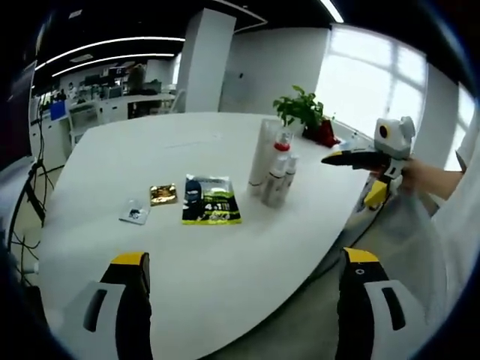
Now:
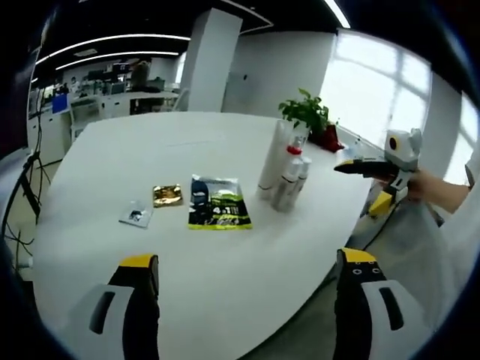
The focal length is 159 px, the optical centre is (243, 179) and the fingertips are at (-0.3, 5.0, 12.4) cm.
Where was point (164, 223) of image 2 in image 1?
[160, 220]
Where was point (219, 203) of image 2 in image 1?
[211, 199]
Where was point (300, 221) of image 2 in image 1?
[292, 215]
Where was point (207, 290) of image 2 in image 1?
[198, 281]
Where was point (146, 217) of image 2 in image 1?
[144, 215]
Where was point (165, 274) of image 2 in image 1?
[159, 270]
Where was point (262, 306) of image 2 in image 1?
[250, 296]
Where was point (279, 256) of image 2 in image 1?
[268, 249]
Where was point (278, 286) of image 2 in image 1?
[267, 278]
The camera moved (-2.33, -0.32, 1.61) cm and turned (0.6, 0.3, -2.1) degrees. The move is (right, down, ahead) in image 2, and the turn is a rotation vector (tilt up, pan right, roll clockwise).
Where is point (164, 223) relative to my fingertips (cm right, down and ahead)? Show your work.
Same point in image 1: (160, 220)
Lens distortion: too large to triangulate
Depth ≈ 25.1 cm
Right of the camera ≈ -14.0 cm
Down from the camera ≈ 7.8 cm
Offset = (right, down, depth) − fingertips = (-14.0, 7.8, 25.1) − (-0.3, 5.0, 12.4) = (-13.7, 2.8, 12.7) cm
If I closed now, would that point be between the fingertips? no
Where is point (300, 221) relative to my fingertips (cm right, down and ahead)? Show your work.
Same point in image 1: (292, 215)
Lens distortion: too large to triangulate
Depth ≈ 33.9 cm
Right of the camera ≈ 13.0 cm
Down from the camera ≈ 9.5 cm
Offset = (right, down, depth) − fingertips = (13.0, 9.5, 33.9) − (-0.3, 5.0, 12.4) = (13.3, 4.5, 21.5) cm
If I closed now, would that point be between the fingertips? no
